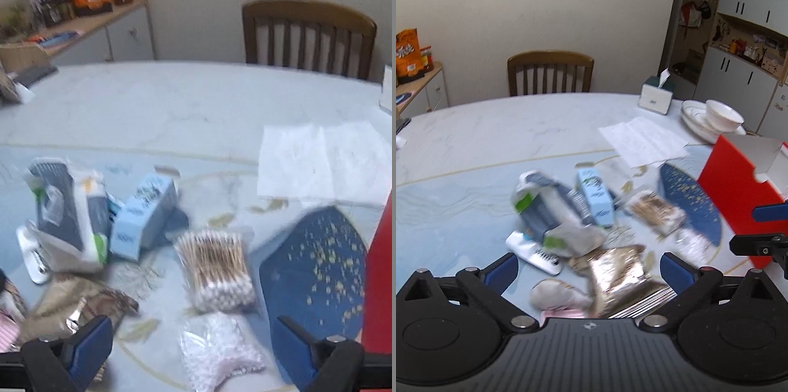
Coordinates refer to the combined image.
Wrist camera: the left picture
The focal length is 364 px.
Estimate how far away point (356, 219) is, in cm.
32.6
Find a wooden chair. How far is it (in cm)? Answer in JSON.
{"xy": [308, 32], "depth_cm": 102.9}
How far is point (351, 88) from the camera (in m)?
0.516
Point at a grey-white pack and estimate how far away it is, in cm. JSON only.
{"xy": [65, 217], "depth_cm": 28.0}
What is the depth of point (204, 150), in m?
0.420
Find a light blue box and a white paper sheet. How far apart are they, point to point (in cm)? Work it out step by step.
Light blue box: at (144, 217), depth ≈ 31.1 cm
White paper sheet: at (323, 163), depth ≈ 38.4 cm
Gap in the image plane ≈ 20.1 cm
Depth gap = 38.4 − 31.1 = 7.3 cm
Distance = √(gap in the image plane² + depth gap²) = √(20.1² + 7.3²) = 21.4 cm
